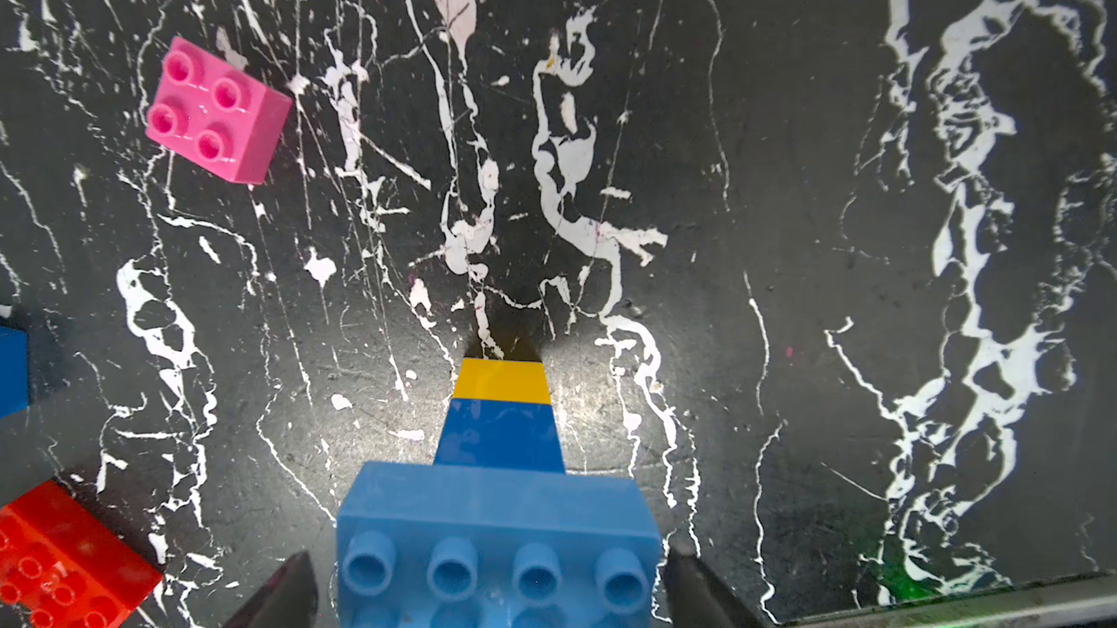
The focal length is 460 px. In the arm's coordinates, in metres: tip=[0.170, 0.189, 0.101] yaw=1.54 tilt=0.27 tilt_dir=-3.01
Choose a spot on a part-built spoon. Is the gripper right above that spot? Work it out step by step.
Part-built spoon: at (499, 536)
Where the gripper would land: (500, 574)
Gap right in the image ≈ 0.000 m
Gap up in the image ≈ 0.018 m
Image right, in the arm's axes = (cos(yaw), sin(yaw)) = (cos(1.54), sin(1.54)) = (0.031, 1.000)
Image up, in the arm's axes = (-sin(yaw), cos(yaw)) = (-1.000, 0.031)
Move = gap right · image right + gap up · image up = 0.000 · (0.031, 1.000) + 0.018 · (-1.000, 0.031) = (-0.018, 0.001) m
Goal = tip + move = (0.170, 0.189) + (-0.018, 0.001) = (0.152, 0.190) m
Length of the move = √((-0.018)² + 0.001²) = 0.018 m
Lined up (within 0.02 m)? 0.018 < 0.02, so yes
